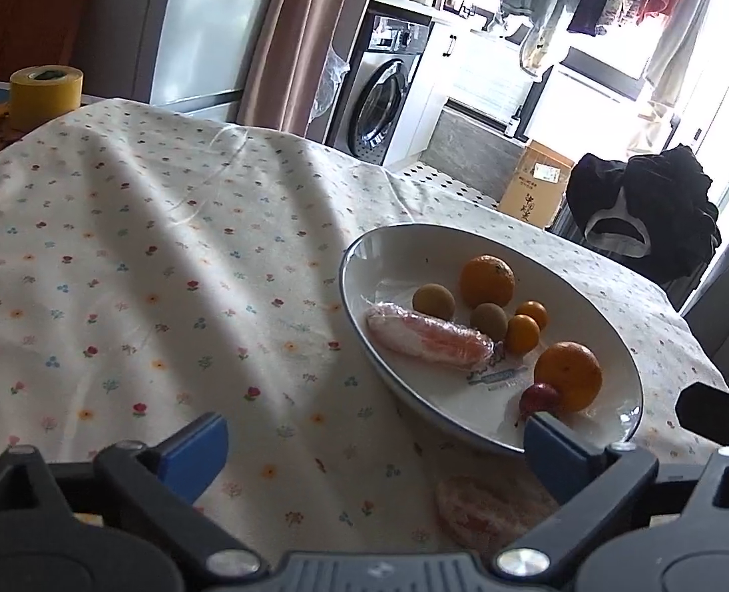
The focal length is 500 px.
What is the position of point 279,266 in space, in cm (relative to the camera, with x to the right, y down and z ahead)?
(-5.6, -2.0, 32.6)

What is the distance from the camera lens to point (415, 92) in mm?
2158

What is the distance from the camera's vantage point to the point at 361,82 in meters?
1.636

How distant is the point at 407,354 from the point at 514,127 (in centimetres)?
265.3

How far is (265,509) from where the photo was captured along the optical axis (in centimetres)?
18.6

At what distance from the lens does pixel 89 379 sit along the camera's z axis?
205mm

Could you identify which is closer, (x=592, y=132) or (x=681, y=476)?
(x=681, y=476)

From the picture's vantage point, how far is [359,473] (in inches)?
8.50

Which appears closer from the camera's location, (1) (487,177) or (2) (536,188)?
(2) (536,188)

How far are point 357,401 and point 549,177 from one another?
233.6 cm

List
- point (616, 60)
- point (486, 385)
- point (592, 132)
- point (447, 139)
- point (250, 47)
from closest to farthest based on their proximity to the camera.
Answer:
point (486, 385) < point (250, 47) < point (616, 60) < point (592, 132) < point (447, 139)

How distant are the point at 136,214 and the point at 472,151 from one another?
2.628 metres

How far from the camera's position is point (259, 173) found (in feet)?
1.406

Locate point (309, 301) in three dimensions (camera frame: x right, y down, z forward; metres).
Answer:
(-0.034, 0.003, 0.306)

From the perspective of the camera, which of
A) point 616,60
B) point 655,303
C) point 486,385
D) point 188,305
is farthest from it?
point 616,60

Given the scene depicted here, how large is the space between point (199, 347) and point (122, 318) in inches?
1.88

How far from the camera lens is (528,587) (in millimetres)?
52

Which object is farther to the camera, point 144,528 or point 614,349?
point 614,349

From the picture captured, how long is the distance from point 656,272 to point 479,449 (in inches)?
43.41

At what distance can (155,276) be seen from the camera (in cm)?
27.0

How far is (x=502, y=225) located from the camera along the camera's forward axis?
1.674 feet

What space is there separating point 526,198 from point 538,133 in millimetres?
515

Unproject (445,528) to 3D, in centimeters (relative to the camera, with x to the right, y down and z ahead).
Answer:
(3.6, 10.4, 20.3)
